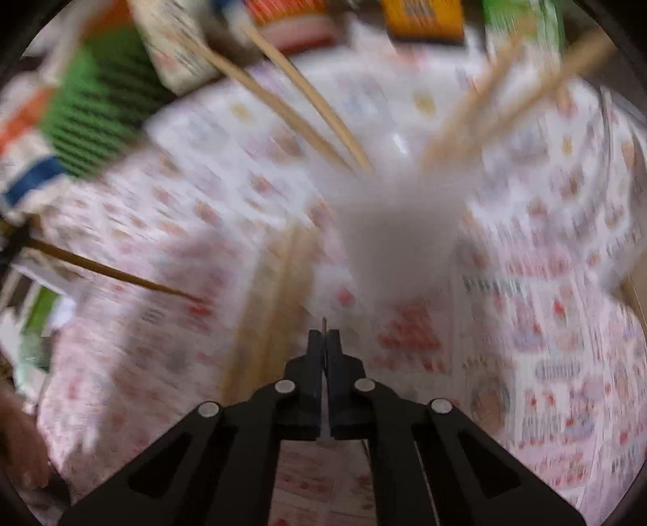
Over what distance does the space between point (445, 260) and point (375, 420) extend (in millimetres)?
116

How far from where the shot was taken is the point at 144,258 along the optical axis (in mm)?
283

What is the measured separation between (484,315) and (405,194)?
115 mm

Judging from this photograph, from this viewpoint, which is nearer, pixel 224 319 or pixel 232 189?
pixel 224 319

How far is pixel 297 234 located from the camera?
233 mm

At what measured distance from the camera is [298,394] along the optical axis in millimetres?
77

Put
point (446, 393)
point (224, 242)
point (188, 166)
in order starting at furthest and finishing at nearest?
point (224, 242), point (188, 166), point (446, 393)

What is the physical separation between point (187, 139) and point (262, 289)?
15.4 centimetres

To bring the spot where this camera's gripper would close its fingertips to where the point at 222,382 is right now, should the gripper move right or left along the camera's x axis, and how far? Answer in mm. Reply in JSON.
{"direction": "left", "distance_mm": 73}

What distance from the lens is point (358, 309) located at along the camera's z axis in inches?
6.80

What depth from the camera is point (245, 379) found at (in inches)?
6.11

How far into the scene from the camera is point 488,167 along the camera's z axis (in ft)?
0.499

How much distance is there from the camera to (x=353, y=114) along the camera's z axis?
0.481 ft

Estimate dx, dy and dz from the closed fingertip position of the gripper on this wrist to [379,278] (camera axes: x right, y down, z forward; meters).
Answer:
(0.036, -0.033, 0.028)

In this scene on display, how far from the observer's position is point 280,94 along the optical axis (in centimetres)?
13.9

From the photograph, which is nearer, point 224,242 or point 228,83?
point 228,83

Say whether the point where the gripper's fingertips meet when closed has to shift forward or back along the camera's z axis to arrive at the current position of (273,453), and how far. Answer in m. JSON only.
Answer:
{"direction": "back", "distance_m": 0.075}

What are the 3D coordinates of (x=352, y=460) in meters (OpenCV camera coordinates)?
(0.017, 0.107, 0.110)

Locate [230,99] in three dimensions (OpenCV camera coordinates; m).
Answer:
(-0.069, -0.131, 0.144)

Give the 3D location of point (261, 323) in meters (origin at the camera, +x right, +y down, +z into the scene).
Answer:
(-0.046, 0.039, 0.181)

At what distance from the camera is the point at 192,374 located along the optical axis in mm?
164

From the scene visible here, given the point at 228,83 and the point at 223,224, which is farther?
the point at 223,224

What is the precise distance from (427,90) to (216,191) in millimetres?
210

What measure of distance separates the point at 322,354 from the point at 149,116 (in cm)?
25.4

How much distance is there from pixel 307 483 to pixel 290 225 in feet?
0.720

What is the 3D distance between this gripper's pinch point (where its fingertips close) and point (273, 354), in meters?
0.051

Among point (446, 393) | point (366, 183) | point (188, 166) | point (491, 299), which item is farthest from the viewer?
point (188, 166)
